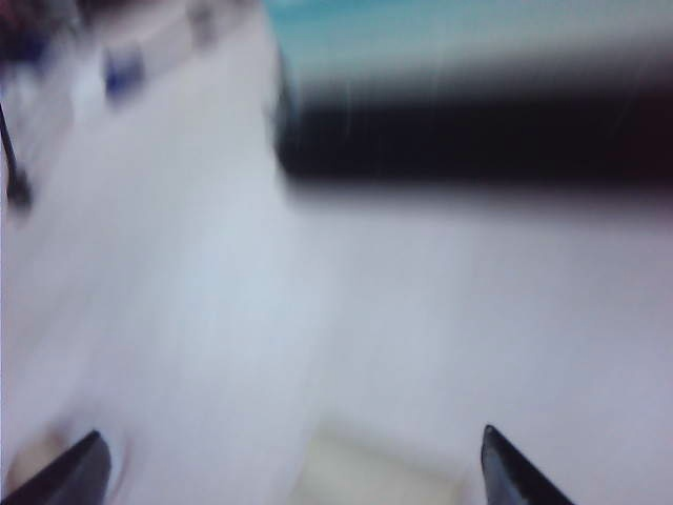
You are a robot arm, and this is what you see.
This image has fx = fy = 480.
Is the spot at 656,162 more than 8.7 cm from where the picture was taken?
yes

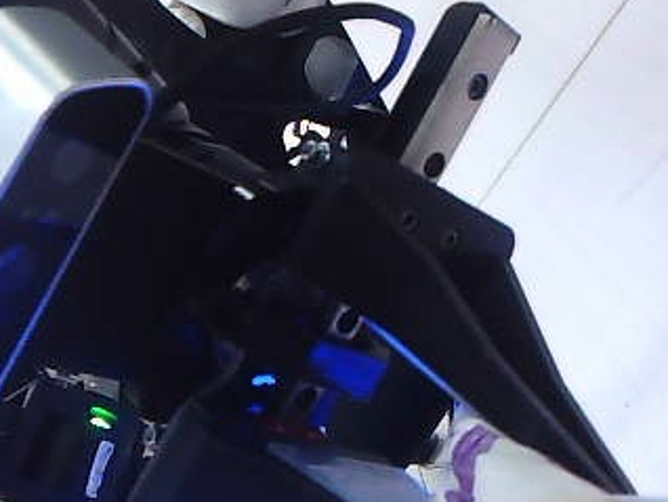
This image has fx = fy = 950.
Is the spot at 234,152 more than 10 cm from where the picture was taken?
yes

